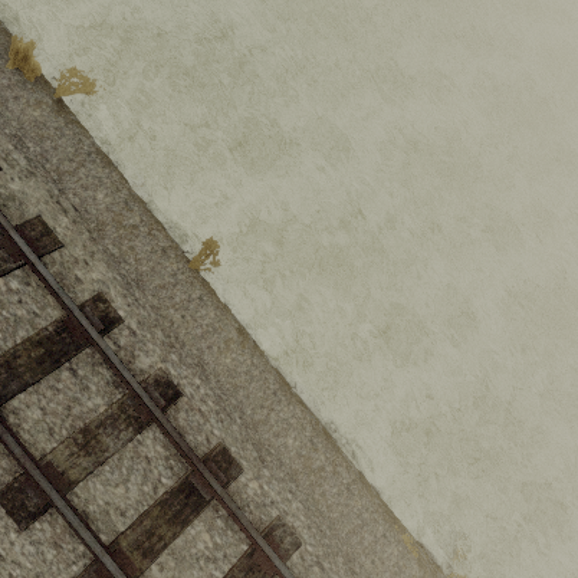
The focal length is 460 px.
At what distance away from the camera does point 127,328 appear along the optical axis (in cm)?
673

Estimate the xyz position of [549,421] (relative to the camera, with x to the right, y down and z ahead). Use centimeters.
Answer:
(656, 336, 1159)

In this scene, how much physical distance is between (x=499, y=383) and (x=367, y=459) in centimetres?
439

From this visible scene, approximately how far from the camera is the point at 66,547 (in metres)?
5.56

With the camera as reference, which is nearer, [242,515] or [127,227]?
[242,515]

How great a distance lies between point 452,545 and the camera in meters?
9.01

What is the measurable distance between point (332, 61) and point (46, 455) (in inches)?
461

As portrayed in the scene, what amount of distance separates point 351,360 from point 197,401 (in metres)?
4.00

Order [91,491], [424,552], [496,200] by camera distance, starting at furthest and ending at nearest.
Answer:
[496,200]
[424,552]
[91,491]

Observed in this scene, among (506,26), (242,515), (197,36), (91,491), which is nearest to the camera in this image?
(91,491)

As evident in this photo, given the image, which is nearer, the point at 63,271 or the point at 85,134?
the point at 63,271

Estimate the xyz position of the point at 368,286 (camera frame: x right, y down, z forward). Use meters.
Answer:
(1.84, -0.04, 10.69)

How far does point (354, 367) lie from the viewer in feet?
32.0

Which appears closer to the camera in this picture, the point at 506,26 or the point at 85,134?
the point at 85,134

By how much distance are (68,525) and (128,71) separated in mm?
8618

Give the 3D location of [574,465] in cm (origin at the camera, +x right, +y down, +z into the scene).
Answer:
(708, 439, 1142)

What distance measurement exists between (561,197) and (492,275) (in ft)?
16.4

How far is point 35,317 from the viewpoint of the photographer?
6256mm

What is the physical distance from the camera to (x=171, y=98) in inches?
394

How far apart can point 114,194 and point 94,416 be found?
355cm

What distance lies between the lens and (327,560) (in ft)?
22.6

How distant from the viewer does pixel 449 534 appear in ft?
30.5

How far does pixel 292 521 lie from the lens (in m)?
6.86
